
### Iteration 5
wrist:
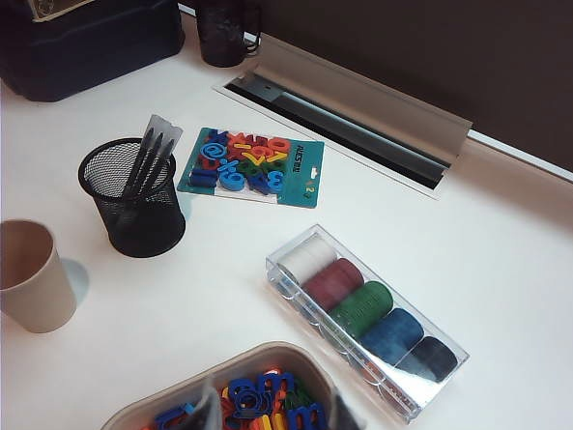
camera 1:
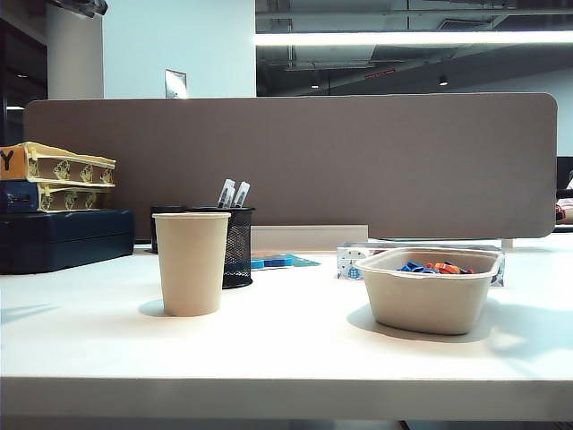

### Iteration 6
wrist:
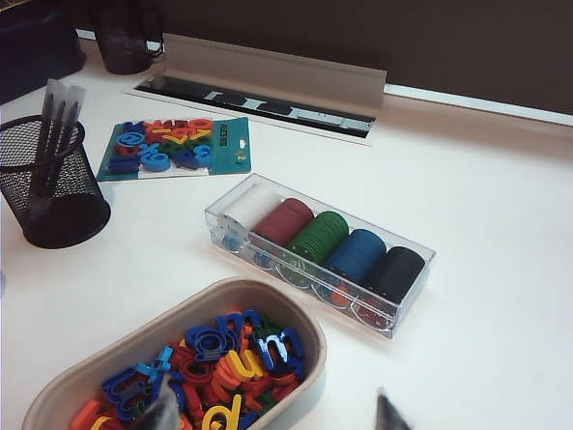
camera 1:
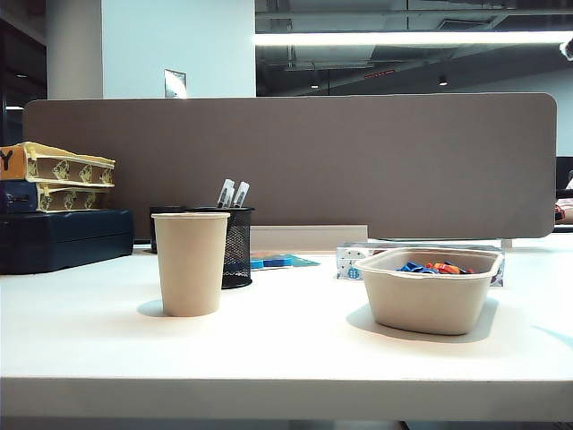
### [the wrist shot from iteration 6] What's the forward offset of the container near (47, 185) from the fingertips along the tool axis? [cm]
28.4 centimetres

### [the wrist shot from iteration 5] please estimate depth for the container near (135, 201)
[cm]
42.0 centimetres

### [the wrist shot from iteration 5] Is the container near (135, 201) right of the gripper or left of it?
left

